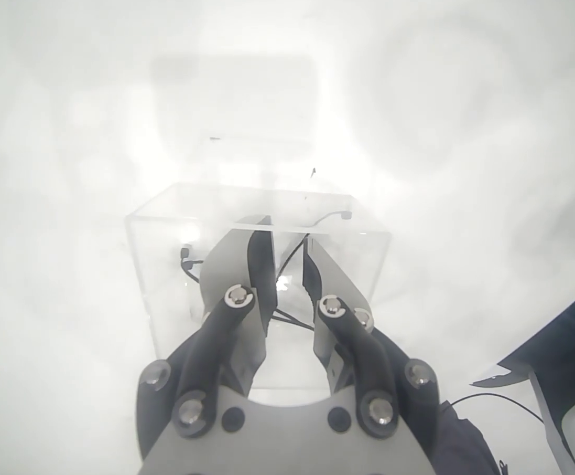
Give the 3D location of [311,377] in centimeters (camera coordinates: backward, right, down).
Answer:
(-19.8, 1.9, 11.3)

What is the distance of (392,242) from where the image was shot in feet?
0.482

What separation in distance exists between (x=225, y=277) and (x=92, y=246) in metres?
0.095

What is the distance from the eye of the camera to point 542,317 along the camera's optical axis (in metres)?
0.182

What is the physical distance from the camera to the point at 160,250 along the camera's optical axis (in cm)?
14.1

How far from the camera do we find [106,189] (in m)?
0.125

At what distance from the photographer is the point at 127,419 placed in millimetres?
211

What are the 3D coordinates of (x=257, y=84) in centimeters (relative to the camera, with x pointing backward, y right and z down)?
(-10.9, -1.3, -6.6)

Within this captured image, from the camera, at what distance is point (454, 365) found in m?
0.202

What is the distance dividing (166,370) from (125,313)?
0.377 ft

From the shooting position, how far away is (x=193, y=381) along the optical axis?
0.203 feet

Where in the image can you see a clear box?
(164, 263)

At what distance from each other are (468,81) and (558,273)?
0.157 meters

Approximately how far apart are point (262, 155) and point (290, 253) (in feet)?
0.186

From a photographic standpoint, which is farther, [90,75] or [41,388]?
[41,388]

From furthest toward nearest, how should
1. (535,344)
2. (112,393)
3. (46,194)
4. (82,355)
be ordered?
(535,344) → (112,393) → (82,355) → (46,194)

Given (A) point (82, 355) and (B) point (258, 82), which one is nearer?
(B) point (258, 82)

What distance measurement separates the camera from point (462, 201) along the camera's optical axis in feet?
0.449
